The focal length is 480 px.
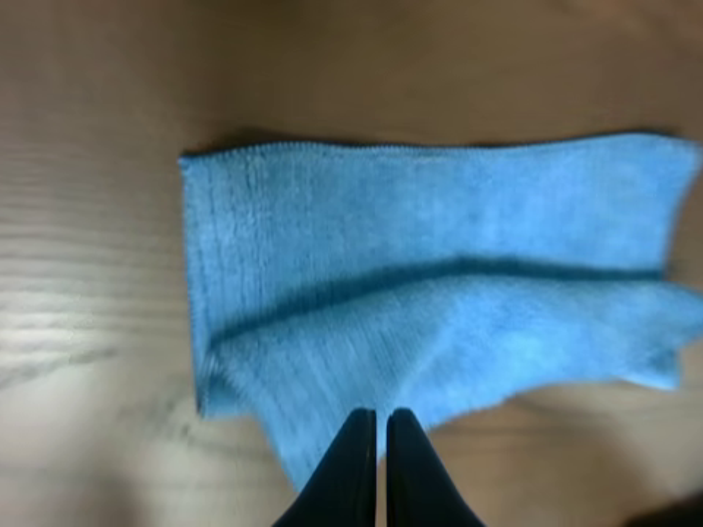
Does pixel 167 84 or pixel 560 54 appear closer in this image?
pixel 167 84

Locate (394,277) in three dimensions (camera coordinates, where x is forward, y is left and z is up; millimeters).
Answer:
(246, -23, -7)

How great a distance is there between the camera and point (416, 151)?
232 mm

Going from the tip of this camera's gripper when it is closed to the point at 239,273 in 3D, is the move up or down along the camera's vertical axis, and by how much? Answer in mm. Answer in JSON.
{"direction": "up", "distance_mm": 30}

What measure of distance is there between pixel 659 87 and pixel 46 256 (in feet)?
1.10

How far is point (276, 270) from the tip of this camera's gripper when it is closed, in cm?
13.6

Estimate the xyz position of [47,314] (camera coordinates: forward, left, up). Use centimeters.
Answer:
(19.7, 12.2, -2.0)

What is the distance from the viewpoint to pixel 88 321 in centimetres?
20.3

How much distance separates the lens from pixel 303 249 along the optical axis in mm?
225

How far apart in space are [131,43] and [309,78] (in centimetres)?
6.9

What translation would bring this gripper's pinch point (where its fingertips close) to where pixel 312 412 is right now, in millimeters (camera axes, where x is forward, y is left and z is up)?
(137, 23, -38)

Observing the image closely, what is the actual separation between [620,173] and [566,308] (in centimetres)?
9.1

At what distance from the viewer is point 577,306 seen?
0.28 m

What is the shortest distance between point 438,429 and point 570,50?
230 millimetres

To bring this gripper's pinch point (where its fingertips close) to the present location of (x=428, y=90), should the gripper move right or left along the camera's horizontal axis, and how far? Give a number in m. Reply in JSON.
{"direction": "right", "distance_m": 0.033}

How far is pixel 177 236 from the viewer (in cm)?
20.6

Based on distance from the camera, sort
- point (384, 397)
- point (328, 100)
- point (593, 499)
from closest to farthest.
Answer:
point (328, 100) < point (384, 397) < point (593, 499)

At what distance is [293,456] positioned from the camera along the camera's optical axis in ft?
0.77

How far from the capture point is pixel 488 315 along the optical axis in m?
0.26

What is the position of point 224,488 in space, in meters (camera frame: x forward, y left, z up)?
(0.249, 0.065, -0.117)

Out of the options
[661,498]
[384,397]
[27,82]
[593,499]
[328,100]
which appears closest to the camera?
[27,82]

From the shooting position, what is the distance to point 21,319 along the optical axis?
0.19m

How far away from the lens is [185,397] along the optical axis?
8.95 inches

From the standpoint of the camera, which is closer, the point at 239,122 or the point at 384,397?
the point at 239,122

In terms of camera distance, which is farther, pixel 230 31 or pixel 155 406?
pixel 155 406

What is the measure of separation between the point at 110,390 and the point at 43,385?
0.99 inches

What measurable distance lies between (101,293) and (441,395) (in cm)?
18.2
